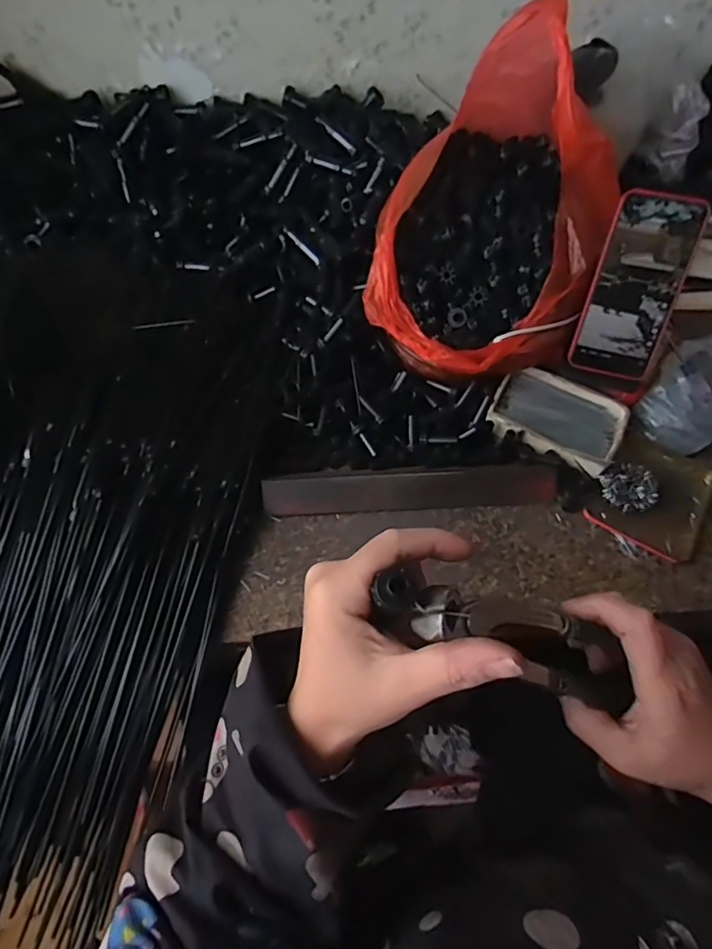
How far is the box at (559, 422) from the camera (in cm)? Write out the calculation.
Edge pixels: (496, 392), (620, 446)
Real size: about 14.0 cm
Size in the image = sqrt((620 - 496)^2 + (446 - 392)^2) = 135 px
Focal length: about 540 px
Distance from the camera = focal length * real size / size in the image = 540 * 14.0 / 135 = 56.0 cm
